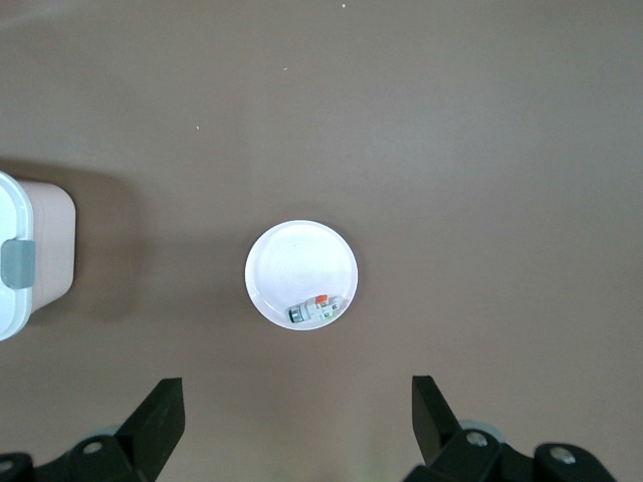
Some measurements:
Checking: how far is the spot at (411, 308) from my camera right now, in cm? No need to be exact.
66 centimetres

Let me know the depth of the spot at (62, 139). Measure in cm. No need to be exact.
63 centimetres

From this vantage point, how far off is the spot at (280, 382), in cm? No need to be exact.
68 centimetres

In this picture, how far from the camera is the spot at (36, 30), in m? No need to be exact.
0.61 metres

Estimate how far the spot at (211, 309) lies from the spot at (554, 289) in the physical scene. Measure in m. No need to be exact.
0.58 metres

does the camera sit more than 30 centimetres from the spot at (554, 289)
Yes

